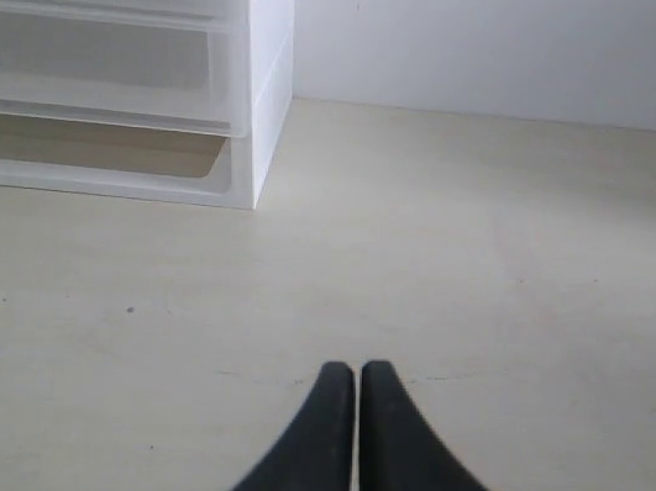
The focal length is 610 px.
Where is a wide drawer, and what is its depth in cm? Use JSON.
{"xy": [126, 72], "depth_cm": 42.7}
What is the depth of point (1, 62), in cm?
42.3
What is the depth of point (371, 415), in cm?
9.5
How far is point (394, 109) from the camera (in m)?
0.673
